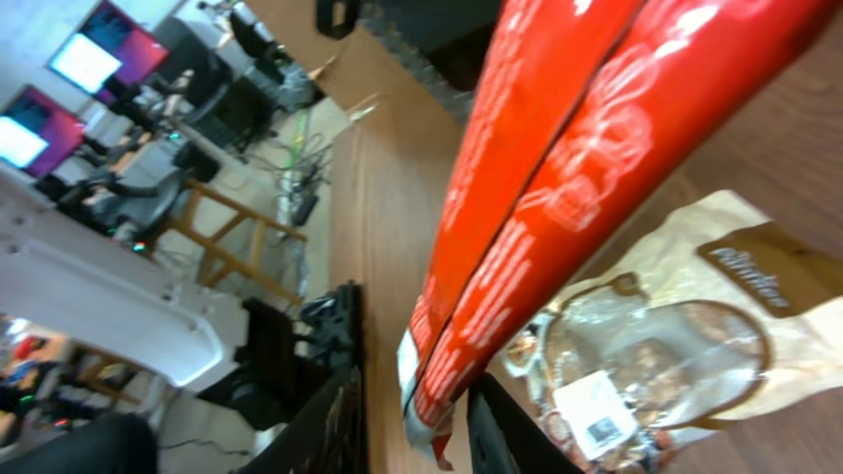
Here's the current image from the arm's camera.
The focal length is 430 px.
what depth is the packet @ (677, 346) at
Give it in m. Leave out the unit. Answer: 0.283
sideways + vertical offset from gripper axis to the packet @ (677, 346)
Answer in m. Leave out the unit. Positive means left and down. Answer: [-0.172, 0.114]
